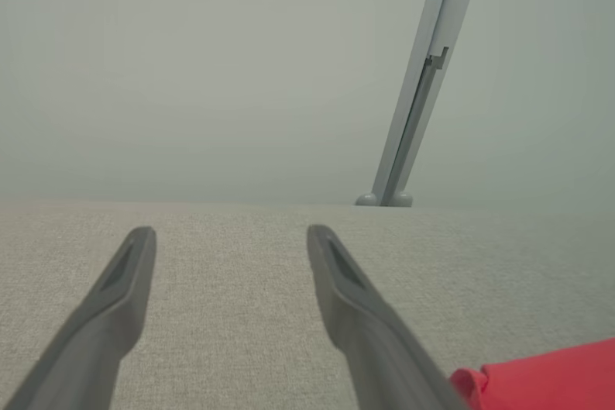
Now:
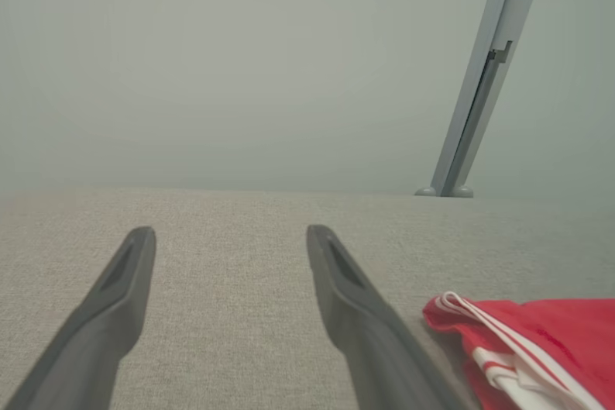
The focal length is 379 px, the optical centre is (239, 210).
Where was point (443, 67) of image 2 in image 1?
[382, 73]
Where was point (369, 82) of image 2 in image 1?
[310, 86]
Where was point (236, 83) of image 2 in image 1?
[169, 83]
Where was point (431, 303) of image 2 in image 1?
hidden
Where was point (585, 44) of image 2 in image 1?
[516, 53]
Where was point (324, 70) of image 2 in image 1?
[262, 72]
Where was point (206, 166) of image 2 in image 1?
[139, 173]
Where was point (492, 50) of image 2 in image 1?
[429, 56]
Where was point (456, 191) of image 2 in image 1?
[396, 197]
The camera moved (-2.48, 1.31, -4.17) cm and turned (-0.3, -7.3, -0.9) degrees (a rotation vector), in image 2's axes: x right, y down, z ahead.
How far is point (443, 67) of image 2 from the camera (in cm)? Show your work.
Same point in image 1: (382, 73)
Lens distortion: small
Corrected for the turn = (382, 73) rotated by (0.3, 7.3, 0.9) degrees = (443, 65)
Disparity in y = 65 − 67 = -2 px, too small to triangulate
Depth ≈ 62.4 cm
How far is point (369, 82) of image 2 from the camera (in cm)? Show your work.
Same point in image 1: (310, 86)
Lens distortion: small
Corrected for the turn = (310, 86) rotated by (0.3, 7.3, 0.9) degrees = (364, 81)
Disparity in x = 364 − 369 = -5 px, too small to triangulate
Depth ≈ 63.4 cm
